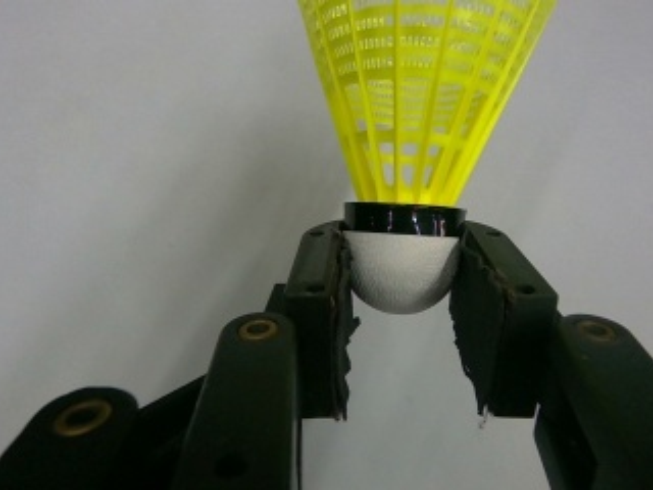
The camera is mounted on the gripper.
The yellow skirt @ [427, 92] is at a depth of 8.4 centimetres.
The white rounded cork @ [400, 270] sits 9.4 centimetres from the camera.
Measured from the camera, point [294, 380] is 6.3 centimetres away.
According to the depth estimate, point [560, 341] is 6.8 centimetres from the camera.
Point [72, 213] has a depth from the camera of 17.7 centimetres.
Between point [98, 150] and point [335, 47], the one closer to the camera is point [335, 47].
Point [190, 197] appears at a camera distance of 17.8 centimetres.
